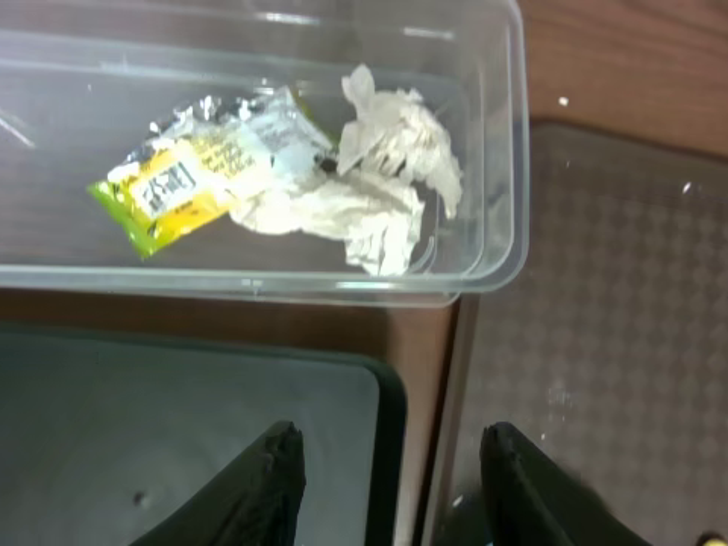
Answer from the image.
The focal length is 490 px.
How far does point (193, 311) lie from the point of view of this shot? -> 0.287 m
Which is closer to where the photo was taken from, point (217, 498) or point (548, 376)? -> Point (217, 498)
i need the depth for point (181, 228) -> 0.258 m
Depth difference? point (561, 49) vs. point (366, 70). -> 0.055 m
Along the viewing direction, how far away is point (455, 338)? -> 0.292 m
